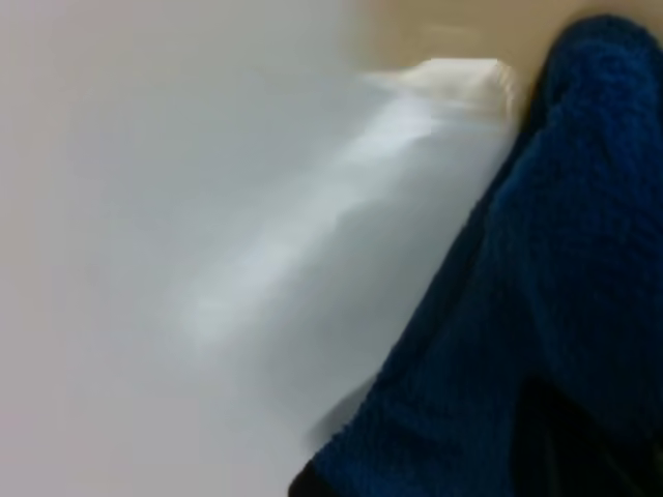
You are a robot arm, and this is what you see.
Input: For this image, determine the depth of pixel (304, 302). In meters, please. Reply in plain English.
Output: In camera coordinates, pixel (304, 302) has a depth of 0.144 meters.
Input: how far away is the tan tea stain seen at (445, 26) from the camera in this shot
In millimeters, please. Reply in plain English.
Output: In camera coordinates, the tan tea stain seen at (445, 26) has a depth of 120 millimeters.
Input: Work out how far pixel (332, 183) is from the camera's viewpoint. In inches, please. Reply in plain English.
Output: Pixel (332, 183) appears at a camera distance of 5.3 inches.
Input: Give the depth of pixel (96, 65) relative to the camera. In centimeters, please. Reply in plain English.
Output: Measured from the camera, pixel (96, 65) is 13.2 centimeters away.
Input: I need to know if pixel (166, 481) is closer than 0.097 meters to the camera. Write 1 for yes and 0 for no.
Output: 0
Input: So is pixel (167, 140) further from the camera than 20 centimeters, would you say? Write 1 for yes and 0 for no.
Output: 0
